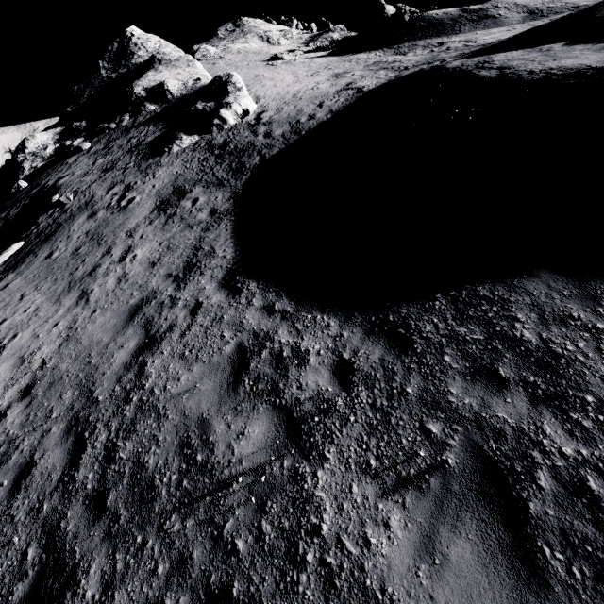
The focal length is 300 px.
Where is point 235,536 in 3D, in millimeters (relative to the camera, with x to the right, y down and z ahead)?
(-803, 2832, 3646)

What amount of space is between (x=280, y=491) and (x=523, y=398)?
3209mm

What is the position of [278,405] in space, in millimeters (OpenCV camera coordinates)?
(-360, 1608, 4699)

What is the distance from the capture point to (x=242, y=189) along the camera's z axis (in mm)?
12562

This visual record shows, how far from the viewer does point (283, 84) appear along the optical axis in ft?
81.6

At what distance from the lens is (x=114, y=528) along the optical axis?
13.7 feet

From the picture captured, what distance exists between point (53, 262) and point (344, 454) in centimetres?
1382

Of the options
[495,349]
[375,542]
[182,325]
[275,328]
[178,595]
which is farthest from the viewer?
[182,325]

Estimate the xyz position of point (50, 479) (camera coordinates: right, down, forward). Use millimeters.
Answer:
(-4164, 2945, 5000)

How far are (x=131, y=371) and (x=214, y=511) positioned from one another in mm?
3540

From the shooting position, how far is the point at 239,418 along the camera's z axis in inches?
186

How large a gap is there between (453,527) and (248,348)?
3.97 metres

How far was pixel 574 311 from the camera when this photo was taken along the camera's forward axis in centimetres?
423

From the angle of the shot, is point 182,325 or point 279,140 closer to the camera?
point 182,325

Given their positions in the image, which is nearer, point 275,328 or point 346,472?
point 346,472

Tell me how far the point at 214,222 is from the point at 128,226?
4384 mm

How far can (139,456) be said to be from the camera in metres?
4.82

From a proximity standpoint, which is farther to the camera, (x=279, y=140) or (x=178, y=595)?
(x=279, y=140)

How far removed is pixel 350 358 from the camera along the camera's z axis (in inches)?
196

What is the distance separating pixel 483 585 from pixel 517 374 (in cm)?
230

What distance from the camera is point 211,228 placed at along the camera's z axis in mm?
10555

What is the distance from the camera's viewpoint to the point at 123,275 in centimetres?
971

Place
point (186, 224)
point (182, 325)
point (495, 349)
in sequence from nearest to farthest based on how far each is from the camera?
point (495, 349)
point (182, 325)
point (186, 224)
